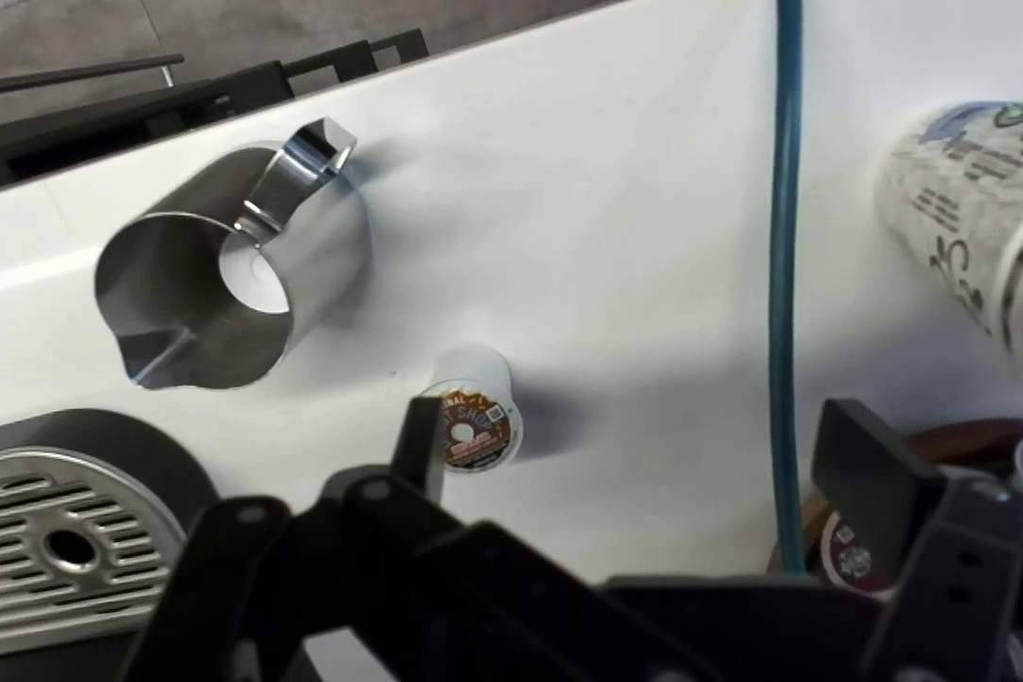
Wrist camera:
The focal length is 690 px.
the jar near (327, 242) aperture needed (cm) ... 6.5
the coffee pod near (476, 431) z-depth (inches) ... 11.5
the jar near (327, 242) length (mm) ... 109
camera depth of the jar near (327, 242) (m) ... 0.258
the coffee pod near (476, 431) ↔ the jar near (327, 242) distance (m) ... 0.099
